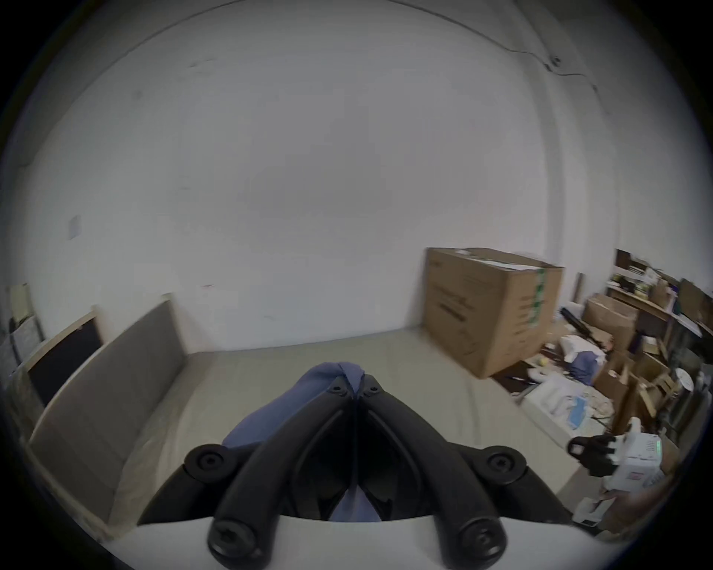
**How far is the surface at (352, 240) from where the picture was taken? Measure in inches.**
43.1 in.

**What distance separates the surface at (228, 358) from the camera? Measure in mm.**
996 mm.

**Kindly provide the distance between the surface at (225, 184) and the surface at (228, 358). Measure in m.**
0.930 m.

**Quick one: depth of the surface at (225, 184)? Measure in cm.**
85.1 cm.

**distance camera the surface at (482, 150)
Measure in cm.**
111.6 cm.

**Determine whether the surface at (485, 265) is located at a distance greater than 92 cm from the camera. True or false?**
False.

